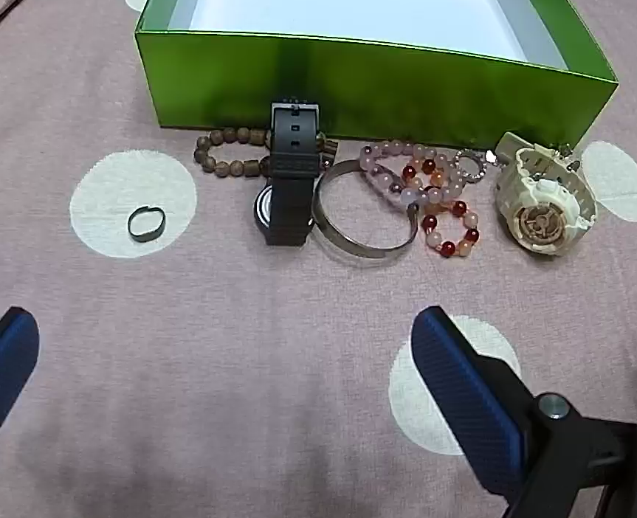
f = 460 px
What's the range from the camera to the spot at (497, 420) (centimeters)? 8.0
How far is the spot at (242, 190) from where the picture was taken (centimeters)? 24.2
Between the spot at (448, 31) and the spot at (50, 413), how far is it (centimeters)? 37.1
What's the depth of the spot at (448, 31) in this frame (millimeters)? 321
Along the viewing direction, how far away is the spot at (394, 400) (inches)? 8.1
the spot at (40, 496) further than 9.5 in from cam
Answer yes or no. no
